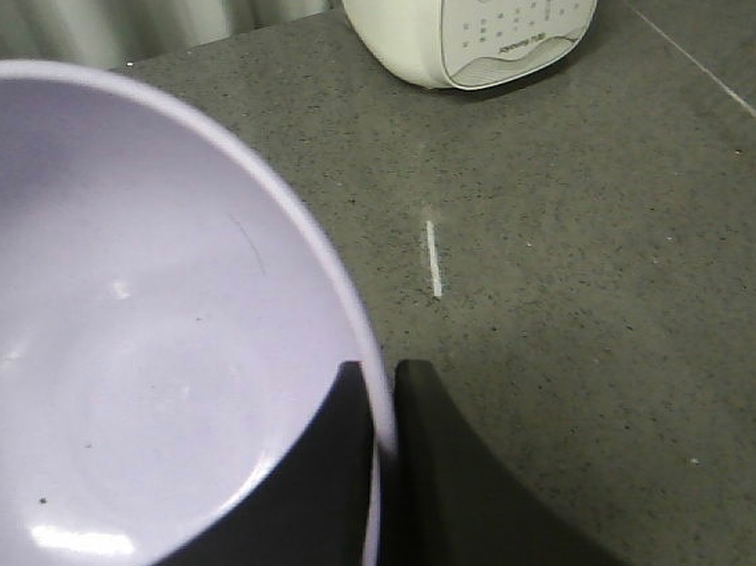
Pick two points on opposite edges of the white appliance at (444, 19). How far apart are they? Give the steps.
Actual size ≈ 22.1 cm
Edges: (348, 19), (591, 19)
Apparent size = 591 - 348 = 243 px
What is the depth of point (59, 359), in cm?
16.7
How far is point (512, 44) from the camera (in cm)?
55.5
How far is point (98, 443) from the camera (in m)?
0.166
